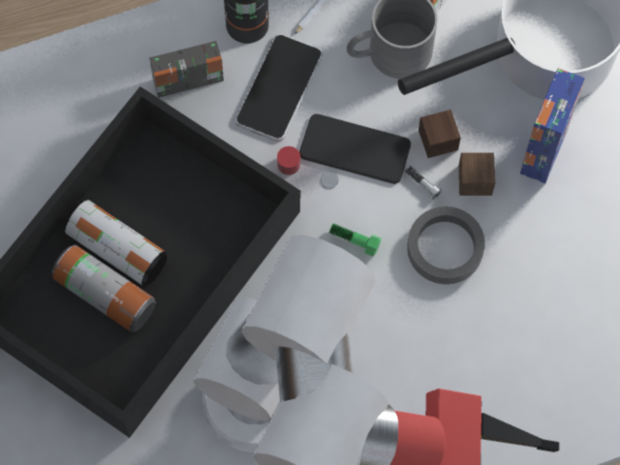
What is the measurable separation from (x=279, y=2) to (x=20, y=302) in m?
0.56

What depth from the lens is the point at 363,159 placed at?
254.7 cm

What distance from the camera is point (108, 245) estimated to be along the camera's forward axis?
8.049 ft

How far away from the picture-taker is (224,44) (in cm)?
261.6

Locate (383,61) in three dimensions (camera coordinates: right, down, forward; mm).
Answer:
(99, -232, 2570)

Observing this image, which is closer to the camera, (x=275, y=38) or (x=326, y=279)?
(x=326, y=279)

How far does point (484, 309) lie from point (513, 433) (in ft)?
1.43

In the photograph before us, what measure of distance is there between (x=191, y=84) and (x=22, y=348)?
1.465 ft

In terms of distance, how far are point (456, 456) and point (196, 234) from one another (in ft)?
2.08

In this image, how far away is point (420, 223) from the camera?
8.194 feet

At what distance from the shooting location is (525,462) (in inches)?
94.78

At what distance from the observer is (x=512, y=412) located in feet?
7.98

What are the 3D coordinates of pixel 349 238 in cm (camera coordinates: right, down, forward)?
(5.2, 0.8, 249.7)

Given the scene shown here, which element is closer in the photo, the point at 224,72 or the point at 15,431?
the point at 15,431

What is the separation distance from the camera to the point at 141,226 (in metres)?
2.52

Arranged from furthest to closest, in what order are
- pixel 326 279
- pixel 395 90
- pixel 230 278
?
pixel 395 90 → pixel 230 278 → pixel 326 279

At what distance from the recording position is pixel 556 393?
8.006 feet
